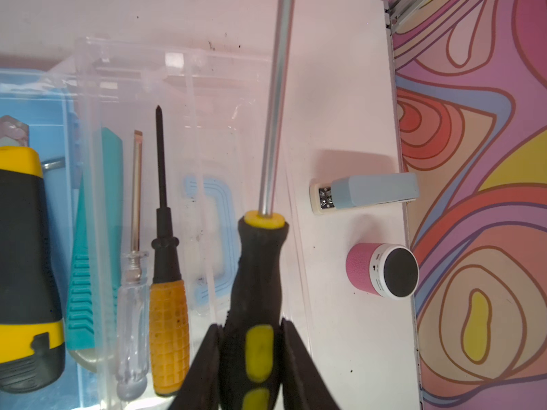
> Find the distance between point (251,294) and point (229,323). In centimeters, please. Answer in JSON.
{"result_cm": 1.3}
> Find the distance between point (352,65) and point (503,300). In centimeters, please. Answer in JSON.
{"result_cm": 36.8}
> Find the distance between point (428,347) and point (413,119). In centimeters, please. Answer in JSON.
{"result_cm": 37.0}
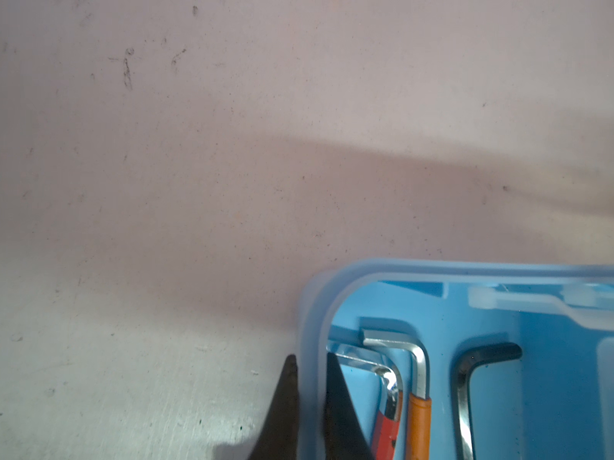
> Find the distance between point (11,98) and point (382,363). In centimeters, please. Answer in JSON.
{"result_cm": 23.8}
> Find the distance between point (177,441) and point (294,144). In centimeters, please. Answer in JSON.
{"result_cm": 16.1}
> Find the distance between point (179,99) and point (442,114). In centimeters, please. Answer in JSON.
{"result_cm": 16.5}
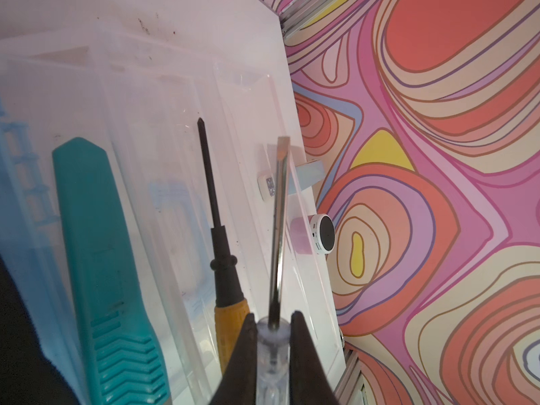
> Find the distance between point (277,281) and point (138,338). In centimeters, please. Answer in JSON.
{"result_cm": 8.7}
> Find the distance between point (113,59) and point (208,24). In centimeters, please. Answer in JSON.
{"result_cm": 16.3}
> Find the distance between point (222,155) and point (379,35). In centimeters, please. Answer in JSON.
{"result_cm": 38.2}
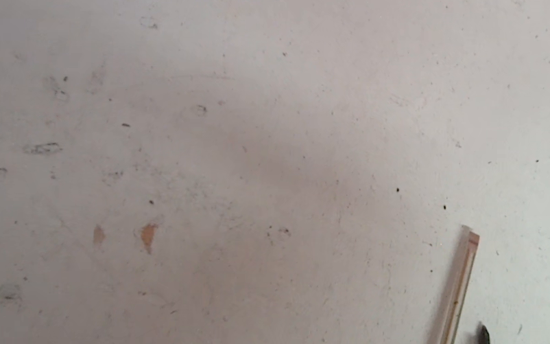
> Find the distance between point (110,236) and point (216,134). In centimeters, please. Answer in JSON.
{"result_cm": 4.2}
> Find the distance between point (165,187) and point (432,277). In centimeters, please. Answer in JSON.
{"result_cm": 9.6}
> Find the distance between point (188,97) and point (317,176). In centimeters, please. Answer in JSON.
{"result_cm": 4.7}
